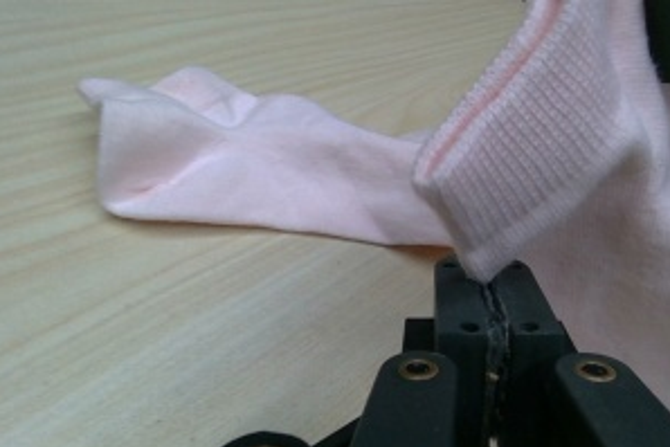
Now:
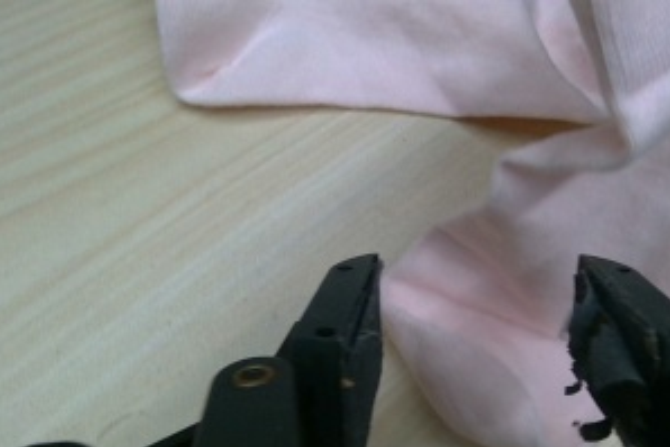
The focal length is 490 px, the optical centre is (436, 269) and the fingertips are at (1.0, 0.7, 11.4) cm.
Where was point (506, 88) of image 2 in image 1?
[433, 220]
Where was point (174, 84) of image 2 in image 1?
[104, 196]
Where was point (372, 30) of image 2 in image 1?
[310, 165]
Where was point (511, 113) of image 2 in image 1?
[438, 242]
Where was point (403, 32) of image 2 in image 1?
[339, 169]
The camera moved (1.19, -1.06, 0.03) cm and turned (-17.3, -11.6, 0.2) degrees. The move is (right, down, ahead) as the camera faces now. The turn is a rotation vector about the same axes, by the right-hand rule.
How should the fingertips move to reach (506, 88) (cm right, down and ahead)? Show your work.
Same point in image 1: (433, 220)
Lens distortion: small
With the camera's turn undone = (433, 220) rotated by (17.3, 11.6, -0.2) degrees = (538, 57)
Shift in x = 538 − 506 = 32 px
Pixels from centre = 538 − 436 = 102 px
Depth = (focal length × move right − pixels from centre × move ahead) ÷ shift = (490 × 1.19 − 102 × 0.03) ÷ 32 = (583.1 − 3.06) ÷ 32 = 580.04 ÷ 32 = 18.1 cm
Right of the camera = (x − centre x) × depth ÷ focal length = (506 − 436) × 18.1 ÷ 490 = 2.6 cm
Down from the camera = (y − centre y) × depth ÷ focal length = (88 − 269) × 18.1 ÷ 490 = -6.7 cm
Offset = (right, down, depth) − fingertips = (2.6, -6.7, 18.1) − (1.0, 0.7, 11.4) = (1.6, -7.4, 6.7) cm
Between the fingers? no
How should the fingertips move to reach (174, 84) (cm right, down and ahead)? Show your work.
Same point in image 1: (104, 196)
Lens distortion: small
With the camera's turn undone = (104, 196) rotated by (17.3, 11.6, -0.2) degrees = (211, 51)
Shift in x = 211 − 174 = 37 px
Pixels from centre = 211 − 436 = -225 px
Depth = (focal length × move right − pixels from centre × move ahead) ÷ shift = (490 × 1.19 − (-225) × 0.03) ÷ 37 = (583.1 − (-6.75)) ÷ 37 = 589.85 ÷ 37 = 15.9 cm
Right of the camera = (x − centre x) × depth ÷ focal length = (174 − 436) × 15.9 ÷ 490 = -8.5 cm
Down from the camera = (y − centre y) × depth ÷ focal length = (84 − 269) × 15.9 ÷ 490 = -6.0 cm
Offset = (right, down, depth) − fingertips = (-8.5, -6.0, 15.9) − (1.0, 0.7, 11.4) = (-9.5, -6.7, 4.5) cm
Between the fingers? no
